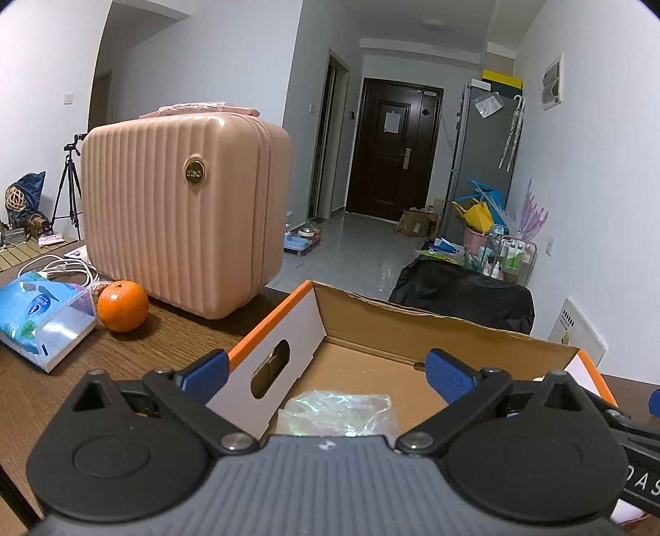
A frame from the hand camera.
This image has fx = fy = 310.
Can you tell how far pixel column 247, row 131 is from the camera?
It's 26.9cm away.
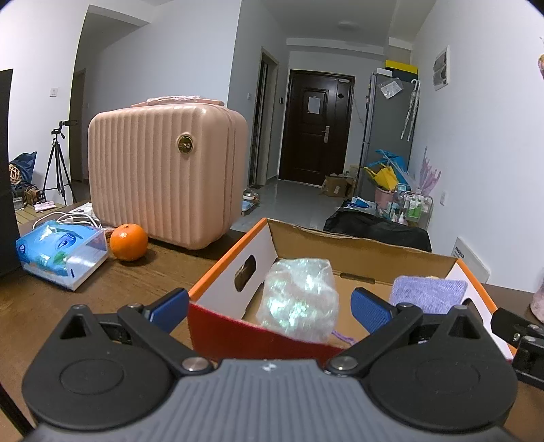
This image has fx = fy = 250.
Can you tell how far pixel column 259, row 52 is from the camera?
It's 275.5cm away.
